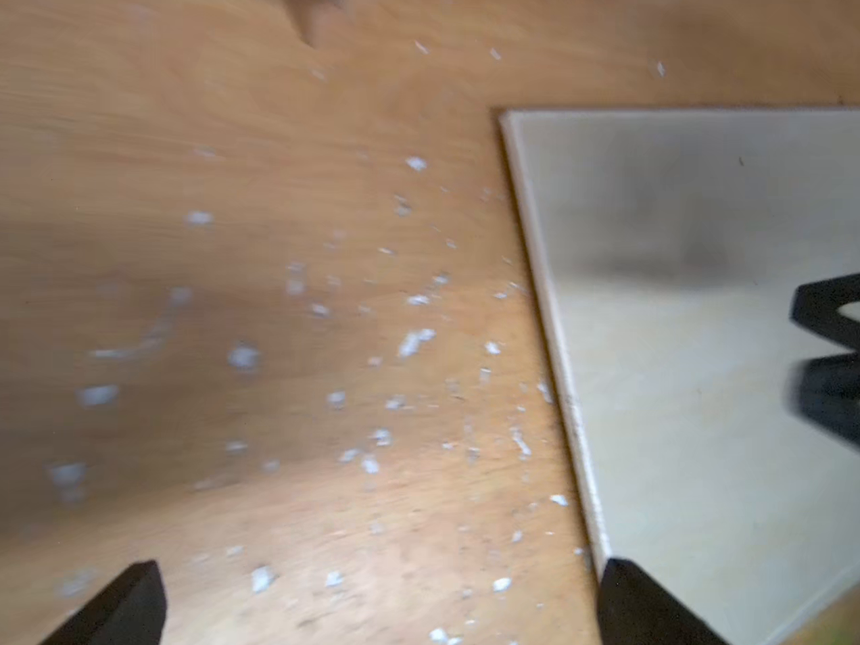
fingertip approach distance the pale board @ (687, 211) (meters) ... 0.23
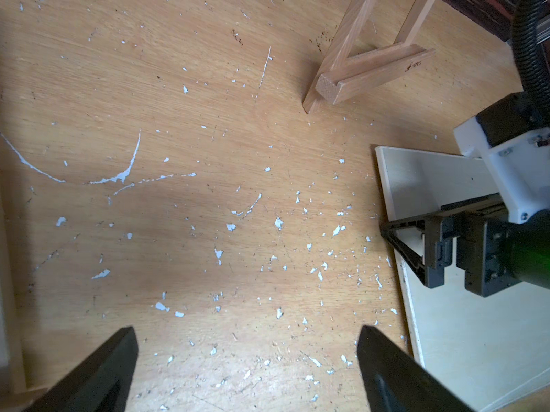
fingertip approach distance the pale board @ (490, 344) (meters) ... 0.13
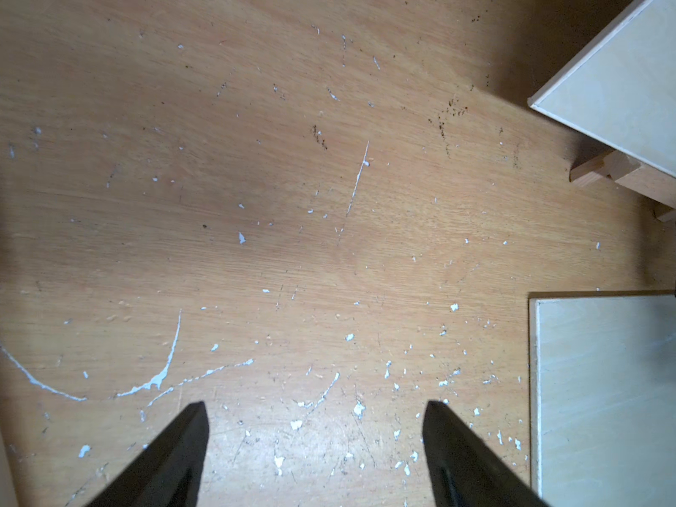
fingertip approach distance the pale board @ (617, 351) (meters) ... 0.17
